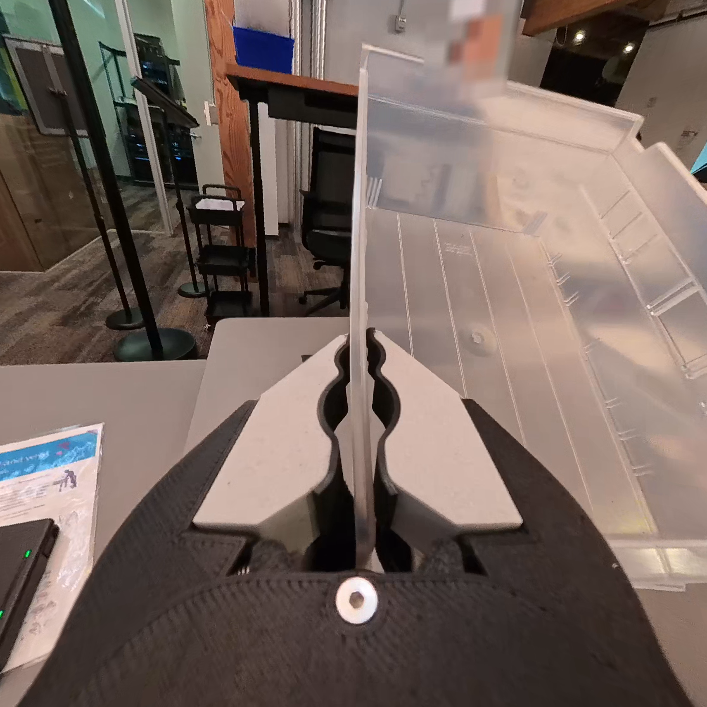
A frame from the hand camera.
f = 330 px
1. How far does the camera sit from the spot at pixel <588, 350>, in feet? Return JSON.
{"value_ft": 0.8}
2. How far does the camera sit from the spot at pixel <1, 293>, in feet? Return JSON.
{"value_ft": 7.3}
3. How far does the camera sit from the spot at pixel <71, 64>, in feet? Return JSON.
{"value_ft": 3.8}
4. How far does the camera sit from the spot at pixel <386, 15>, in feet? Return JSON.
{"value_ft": 11.8}
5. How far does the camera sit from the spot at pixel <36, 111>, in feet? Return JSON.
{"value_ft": 4.9}
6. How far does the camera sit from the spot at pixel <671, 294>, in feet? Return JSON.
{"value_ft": 0.7}
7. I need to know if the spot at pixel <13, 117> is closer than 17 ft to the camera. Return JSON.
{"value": true}
